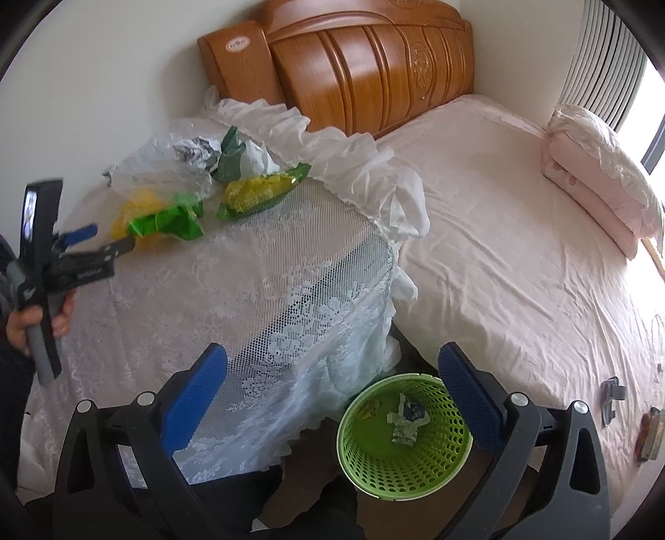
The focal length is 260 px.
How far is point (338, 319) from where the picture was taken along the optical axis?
25.1cm

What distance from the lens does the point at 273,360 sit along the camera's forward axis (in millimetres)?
223

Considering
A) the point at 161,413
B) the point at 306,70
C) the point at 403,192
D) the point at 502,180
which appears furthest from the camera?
the point at 502,180

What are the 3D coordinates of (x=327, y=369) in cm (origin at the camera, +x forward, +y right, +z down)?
(34.5, -0.6, 13.6)

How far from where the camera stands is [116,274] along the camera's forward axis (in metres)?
0.26

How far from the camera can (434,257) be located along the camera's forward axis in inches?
23.39

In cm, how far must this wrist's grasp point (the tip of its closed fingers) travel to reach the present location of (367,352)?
33.1

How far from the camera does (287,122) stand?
13.83 inches

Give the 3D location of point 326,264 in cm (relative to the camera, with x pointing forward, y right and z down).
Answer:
(24.5, -0.6, -0.8)

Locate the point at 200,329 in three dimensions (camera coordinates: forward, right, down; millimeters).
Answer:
(219, -125, 53)

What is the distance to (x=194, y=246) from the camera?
10.49 inches

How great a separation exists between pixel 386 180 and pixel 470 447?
491 millimetres

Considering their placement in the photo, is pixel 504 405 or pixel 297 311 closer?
pixel 504 405

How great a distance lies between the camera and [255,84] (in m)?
0.46

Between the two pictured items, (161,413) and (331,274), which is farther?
(331,274)

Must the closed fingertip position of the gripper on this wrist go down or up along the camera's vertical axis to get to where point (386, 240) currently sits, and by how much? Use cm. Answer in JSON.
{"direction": "up", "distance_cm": 7.2}

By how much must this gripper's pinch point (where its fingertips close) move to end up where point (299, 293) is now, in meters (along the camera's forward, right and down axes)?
(0.104, -0.030, -0.018)

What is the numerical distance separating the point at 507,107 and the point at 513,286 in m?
1.33

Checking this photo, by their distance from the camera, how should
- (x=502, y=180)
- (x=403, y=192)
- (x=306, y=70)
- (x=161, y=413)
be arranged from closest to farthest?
(x=161, y=413)
(x=403, y=192)
(x=306, y=70)
(x=502, y=180)

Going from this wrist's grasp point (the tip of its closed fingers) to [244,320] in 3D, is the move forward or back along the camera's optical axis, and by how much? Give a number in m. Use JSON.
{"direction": "forward", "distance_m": 0.092}

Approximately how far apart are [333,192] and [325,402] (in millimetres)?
416

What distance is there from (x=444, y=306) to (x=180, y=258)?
0.52 meters

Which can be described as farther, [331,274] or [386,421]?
[386,421]

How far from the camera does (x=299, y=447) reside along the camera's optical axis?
2.709ft

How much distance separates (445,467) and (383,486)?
0.432 feet

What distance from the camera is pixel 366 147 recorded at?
0.29 meters

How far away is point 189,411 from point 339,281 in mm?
188
